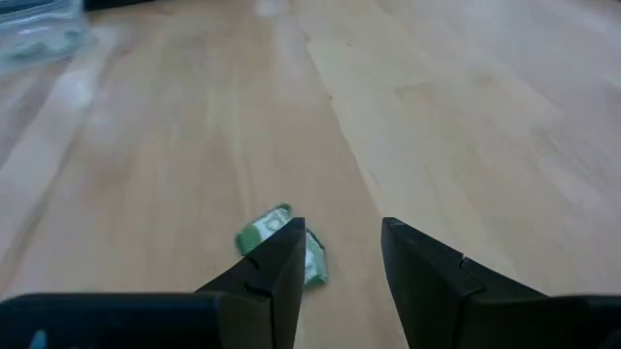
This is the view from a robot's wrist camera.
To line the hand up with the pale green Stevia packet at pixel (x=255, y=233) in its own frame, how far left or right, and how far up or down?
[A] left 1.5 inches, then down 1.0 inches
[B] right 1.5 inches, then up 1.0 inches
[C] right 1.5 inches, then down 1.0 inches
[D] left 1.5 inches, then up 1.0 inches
A
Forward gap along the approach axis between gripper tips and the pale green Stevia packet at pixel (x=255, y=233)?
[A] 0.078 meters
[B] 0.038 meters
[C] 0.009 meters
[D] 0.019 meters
B
